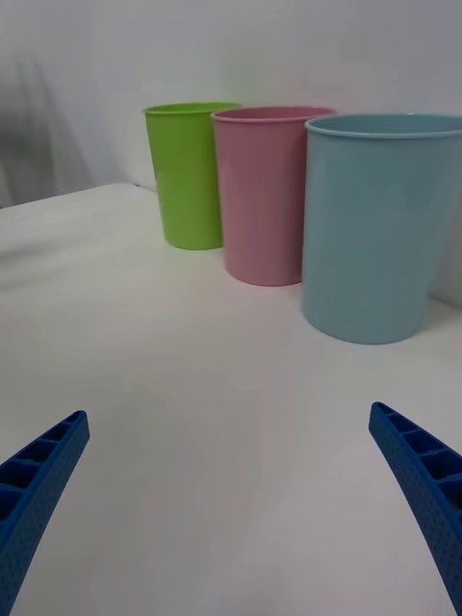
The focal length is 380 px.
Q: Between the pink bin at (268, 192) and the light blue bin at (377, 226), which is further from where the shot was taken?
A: The pink bin
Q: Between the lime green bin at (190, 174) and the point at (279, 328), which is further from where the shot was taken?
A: The lime green bin at (190, 174)
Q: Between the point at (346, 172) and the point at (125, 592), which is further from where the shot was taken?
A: The point at (346, 172)
